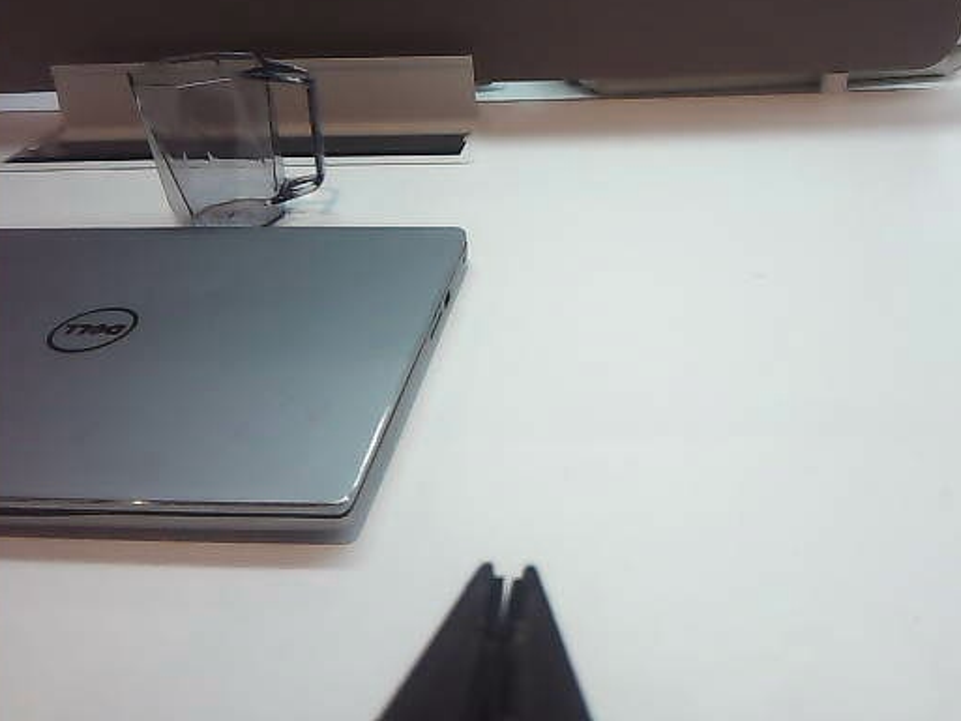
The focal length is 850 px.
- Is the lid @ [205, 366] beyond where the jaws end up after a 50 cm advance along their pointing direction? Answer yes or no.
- no
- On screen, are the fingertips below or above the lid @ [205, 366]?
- below
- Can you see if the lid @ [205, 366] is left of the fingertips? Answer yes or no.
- yes
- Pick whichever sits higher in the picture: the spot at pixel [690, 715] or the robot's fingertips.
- the robot's fingertips
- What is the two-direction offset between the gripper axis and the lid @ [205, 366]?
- left 16.9 cm; down 15.7 cm
